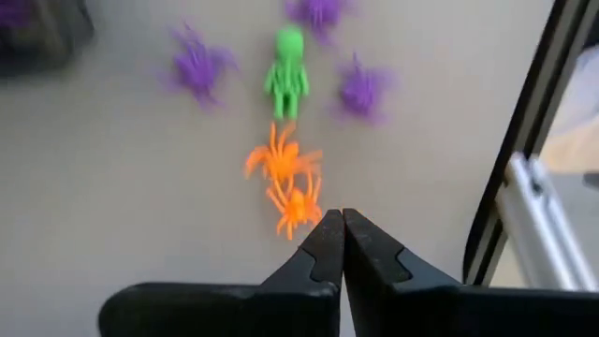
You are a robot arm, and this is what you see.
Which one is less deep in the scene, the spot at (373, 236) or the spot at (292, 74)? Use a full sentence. Comparing how far the spot at (373, 236) and the spot at (292, 74) are from the camera, the nearer is the spot at (373, 236).
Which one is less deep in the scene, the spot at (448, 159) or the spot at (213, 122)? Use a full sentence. Comparing how far the spot at (448, 159) and the spot at (213, 122) are from the camera, the nearer is the spot at (213, 122).
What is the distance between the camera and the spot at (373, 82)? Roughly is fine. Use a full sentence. The scene depth at the spot at (373, 82) is 6 in.
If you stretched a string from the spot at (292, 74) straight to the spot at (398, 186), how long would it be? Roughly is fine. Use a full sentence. The real-world distance between the spot at (292, 74) and the spot at (398, 186) is approximately 3 in.
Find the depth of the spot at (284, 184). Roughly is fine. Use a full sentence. The distance from the camera to the spot at (284, 184) is 6 in.
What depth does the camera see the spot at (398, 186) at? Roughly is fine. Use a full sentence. The distance between the lens and the spot at (398, 186) is 7 in.
